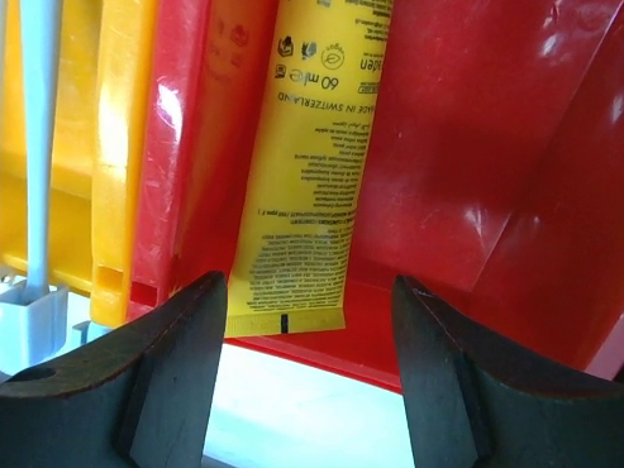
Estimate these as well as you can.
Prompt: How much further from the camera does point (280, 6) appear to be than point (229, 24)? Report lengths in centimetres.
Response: 2.5 cm

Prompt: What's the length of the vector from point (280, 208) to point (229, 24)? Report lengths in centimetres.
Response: 5.7 cm

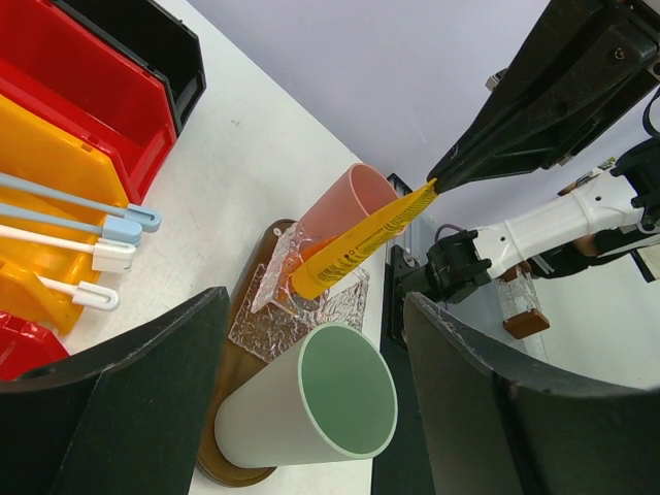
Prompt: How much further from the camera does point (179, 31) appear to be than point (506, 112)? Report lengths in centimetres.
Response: 22.4 cm

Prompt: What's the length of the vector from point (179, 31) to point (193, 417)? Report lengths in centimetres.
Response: 47.4 cm

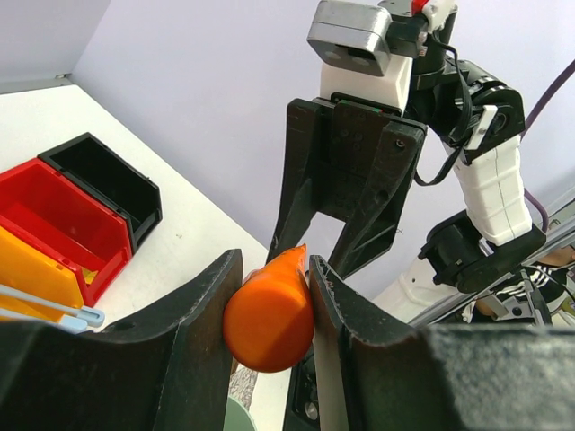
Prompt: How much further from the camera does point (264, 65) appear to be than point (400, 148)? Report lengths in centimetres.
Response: 53.4 cm

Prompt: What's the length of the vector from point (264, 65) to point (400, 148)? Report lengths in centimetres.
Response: 61.5 cm

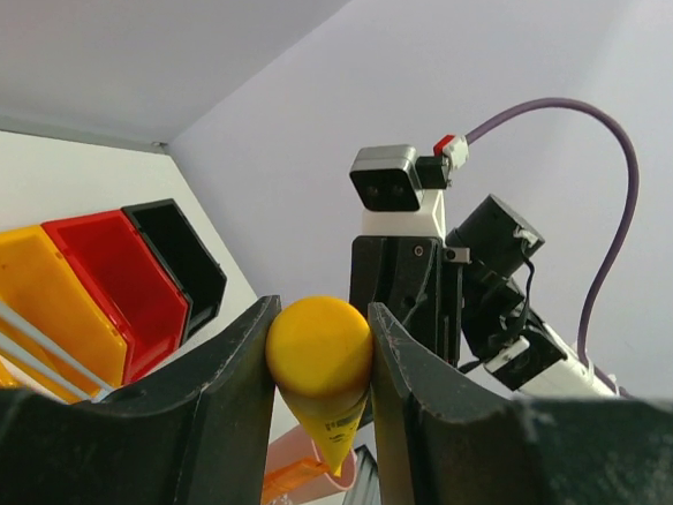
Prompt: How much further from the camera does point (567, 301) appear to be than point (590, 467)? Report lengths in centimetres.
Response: 78.8 cm

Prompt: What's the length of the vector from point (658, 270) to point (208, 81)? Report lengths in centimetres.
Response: 85.8 cm

